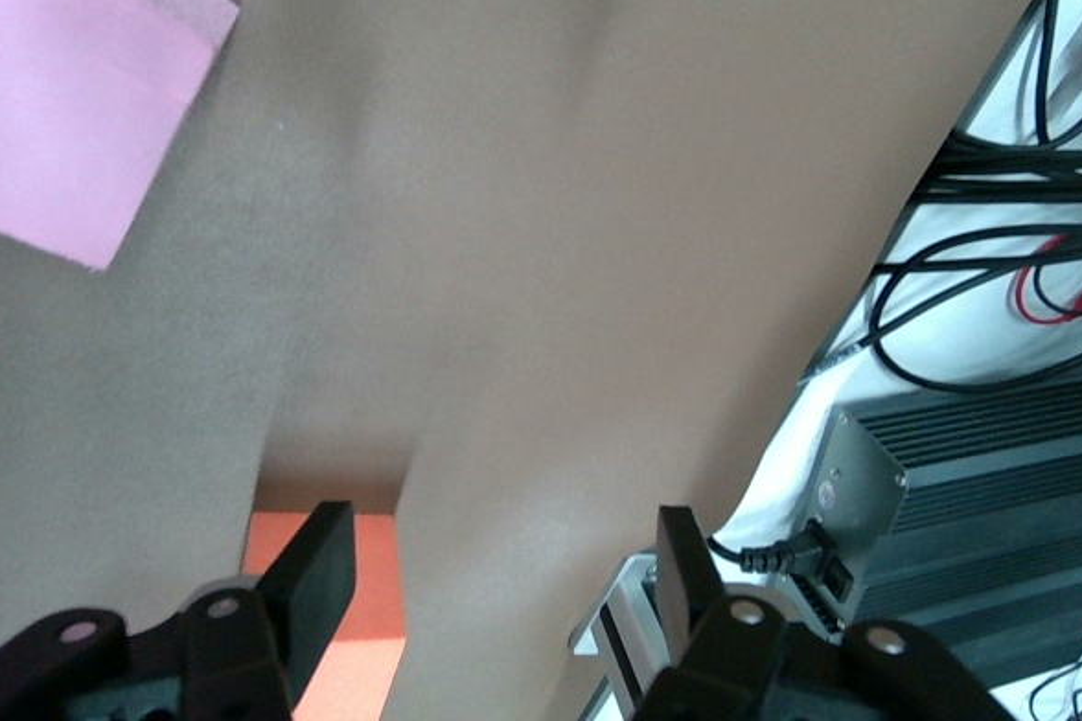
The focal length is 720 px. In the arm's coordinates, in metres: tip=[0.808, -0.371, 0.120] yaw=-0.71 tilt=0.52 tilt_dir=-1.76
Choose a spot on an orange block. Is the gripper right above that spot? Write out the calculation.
Orange block: pixel (350, 685)
Going straight down, the gripper lands at: (428, 290)
Gap right in the picture ≈ -0.053 m
Gap up in the picture ≈ -0.131 m
Picture right, in the arm's axes = (cos(yaw), sin(yaw)) = (cos(-0.71), sin(-0.71)) = (0.758, -0.652)
Picture up, in the arm's axes = (-sin(yaw), cos(yaw)) = (0.652, 0.758)
Move = gap right × picture right + gap up × picture up = -0.053 × (0.758, -0.652) + (-0.131) × (0.652, 0.758) = (-0.126, -0.065) m
Target = tip + move = (0.808, -0.371) + (-0.126, -0.065) = (0.682, -0.436) m
Length of the move = √((-0.126)² + (-0.065)²) = 0.142 m
Lined up (within 0.02 m)? 0.142 ≥ 0.02, so no
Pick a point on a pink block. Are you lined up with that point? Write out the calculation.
Pink block: pixel (89, 41)
Going straight down, the gripper lands at: (428, 290)
Gap right in the picture ≈ -0.069 m
Gap up in the picture ≈ 0.108 m
Picture right, in the arm's axes = (cos(yaw), sin(yaw)) = (cos(-0.71), sin(-0.71)) = (0.758, -0.652)
Picture up, in the arm's axes = (-sin(yaw), cos(yaw)) = (0.652, 0.758)
Move = gap right × picture right + gap up × picture up = -0.069 × (0.758, -0.652) + 0.108 × (0.652, 0.758) = (0.018, 0.127) m
Target = tip + move = (0.808, -0.371) + (0.018, 0.127) = (0.826, -0.244) m
Length of the move = √(0.018² + 0.127²) = 0.128 m
Lined up (within 0.02 m)? 0.128 ≥ 0.02, so no
